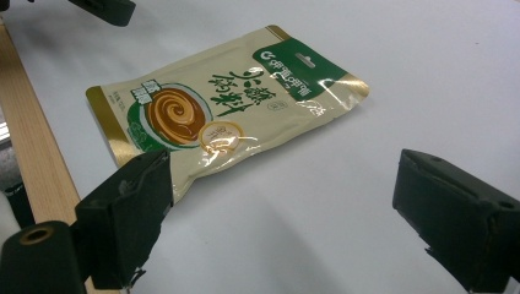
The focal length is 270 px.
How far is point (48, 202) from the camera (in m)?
0.17
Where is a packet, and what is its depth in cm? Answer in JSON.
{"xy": [228, 102], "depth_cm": 19.8}
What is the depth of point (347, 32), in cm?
27.8
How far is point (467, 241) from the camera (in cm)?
6.5
